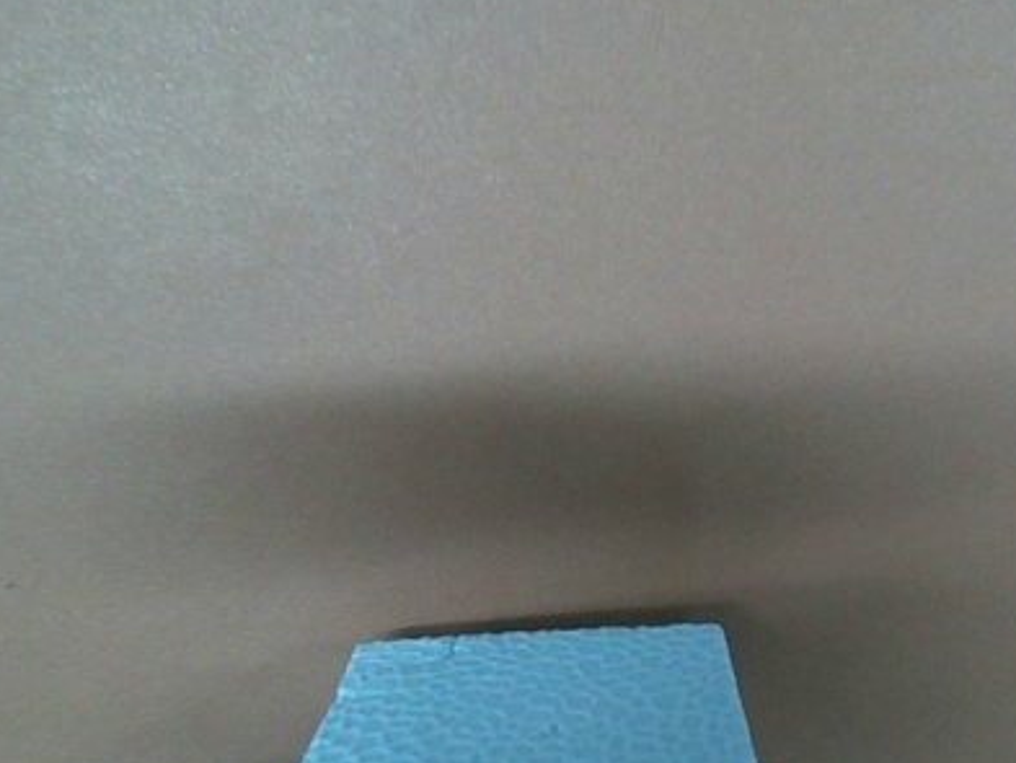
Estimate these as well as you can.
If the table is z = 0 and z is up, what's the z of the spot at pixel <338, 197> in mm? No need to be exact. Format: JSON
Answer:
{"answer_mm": 0}
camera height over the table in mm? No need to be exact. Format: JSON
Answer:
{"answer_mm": 166}
